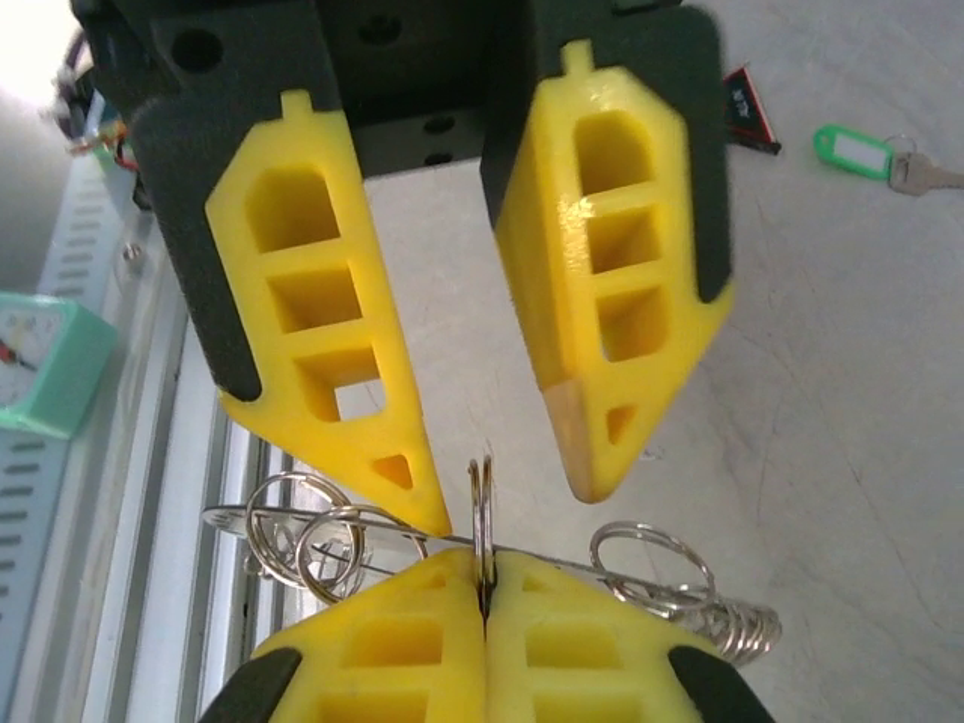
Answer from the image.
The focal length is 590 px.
Sweeping the teal clock at [54, 345] farther from the small silver key at [915, 173]: fingers go on which side of the teal clock at [54, 345], right or left, in the camera view?
(a) left
(b) right
b
Going by the picture, should the teal clock at [54, 345] be shifted right or left to make it more off-centre?
(a) left
(b) right
a
To push the dark triangular tag at [747, 127] off the nearer of the photo's left and right edges, which side of it do I poke, left or right?
(a) left
(b) right
a
Is the gripper's right side, from the camera's view, the side facing the dark triangular tag at [747, 127]?
(a) yes
(b) no
a
